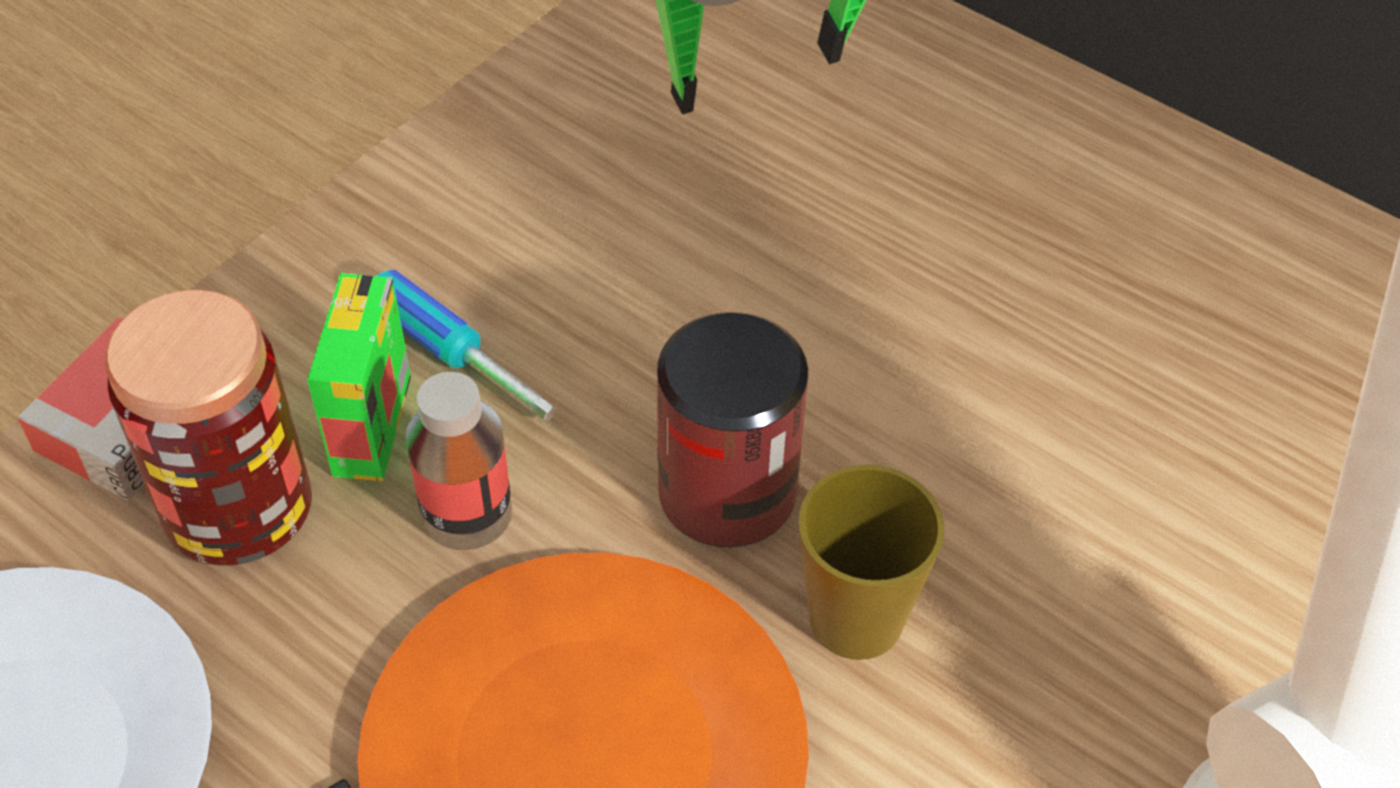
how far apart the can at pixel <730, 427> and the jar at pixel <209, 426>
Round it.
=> 10 inches
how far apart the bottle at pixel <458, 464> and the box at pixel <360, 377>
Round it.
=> 3 inches
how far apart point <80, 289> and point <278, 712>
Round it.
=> 48 inches
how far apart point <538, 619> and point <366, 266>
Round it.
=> 11 inches
